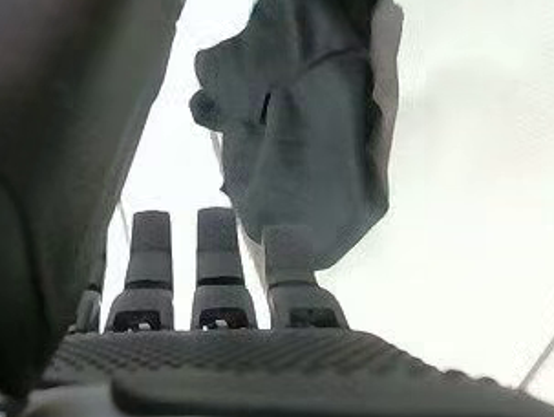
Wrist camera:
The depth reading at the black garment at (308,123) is 16.4 in.
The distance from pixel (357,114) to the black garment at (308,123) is 1.4 in.
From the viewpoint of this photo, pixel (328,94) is 15.9 in away.
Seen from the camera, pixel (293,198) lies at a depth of 17.4 in.
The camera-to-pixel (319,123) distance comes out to 16.3 in.
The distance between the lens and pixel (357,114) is 15.8 in.
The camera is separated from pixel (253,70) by 17.1 in.
